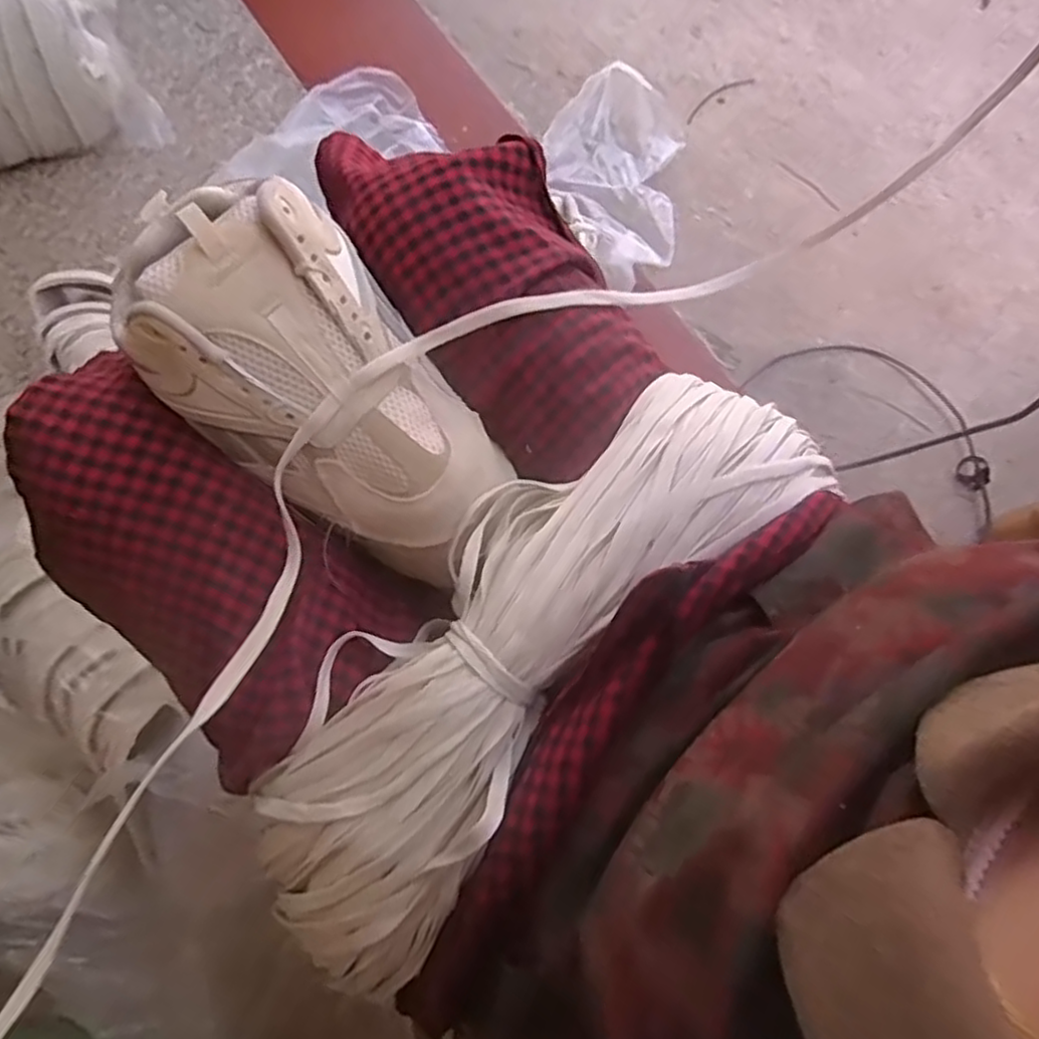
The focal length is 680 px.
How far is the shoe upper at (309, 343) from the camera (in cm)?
34.5
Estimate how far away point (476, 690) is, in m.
0.318
